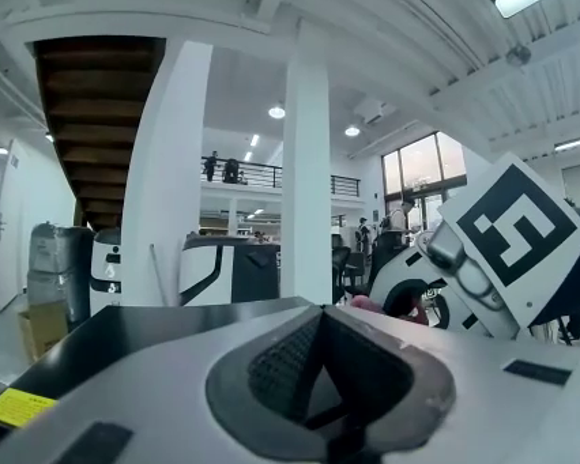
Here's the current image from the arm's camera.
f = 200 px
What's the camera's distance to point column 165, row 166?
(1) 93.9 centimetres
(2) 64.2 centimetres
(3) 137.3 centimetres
(3) 137.3 centimetres
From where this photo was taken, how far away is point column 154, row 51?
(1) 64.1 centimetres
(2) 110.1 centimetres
(2) 110.1 centimetres
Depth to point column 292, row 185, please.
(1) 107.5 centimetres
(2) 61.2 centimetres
(1) 107.5 centimetres
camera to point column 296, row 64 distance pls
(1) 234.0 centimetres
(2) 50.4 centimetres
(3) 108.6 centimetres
(3) 108.6 centimetres
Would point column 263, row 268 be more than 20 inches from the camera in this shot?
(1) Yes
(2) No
(1) Yes
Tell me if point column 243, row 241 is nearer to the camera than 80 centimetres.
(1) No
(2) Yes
(1) No
